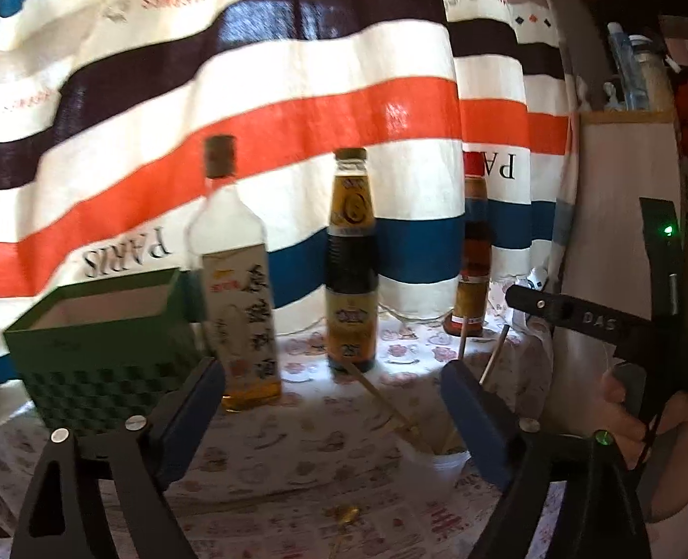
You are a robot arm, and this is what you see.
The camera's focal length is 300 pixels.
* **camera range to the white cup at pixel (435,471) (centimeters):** 26.0
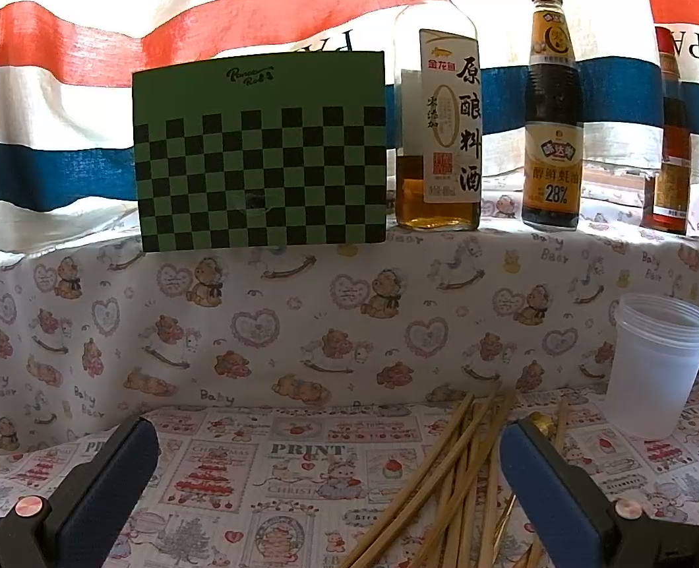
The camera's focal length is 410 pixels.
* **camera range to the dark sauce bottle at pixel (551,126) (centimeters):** 32.2
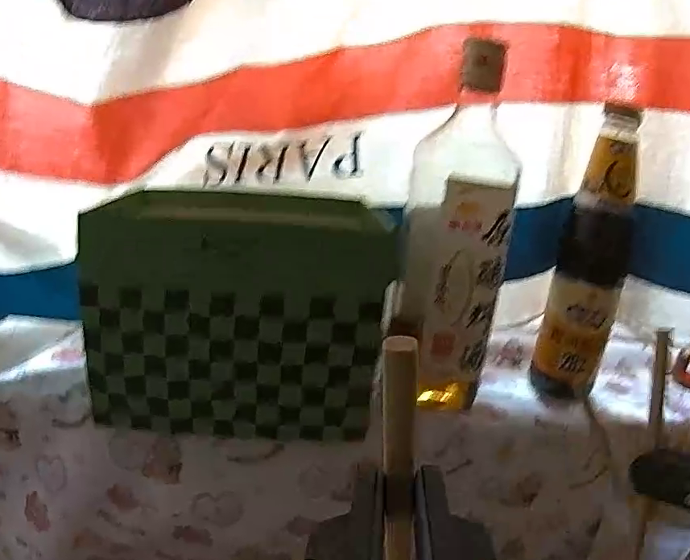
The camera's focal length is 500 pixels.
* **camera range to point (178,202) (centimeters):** 35.4
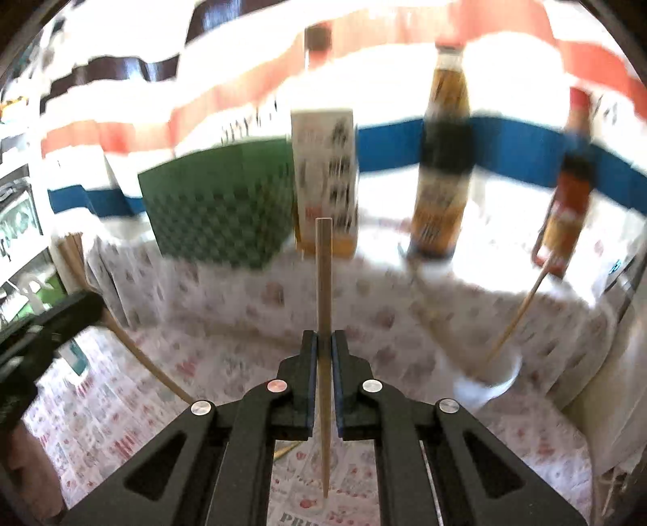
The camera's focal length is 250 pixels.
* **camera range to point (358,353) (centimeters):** 30.9
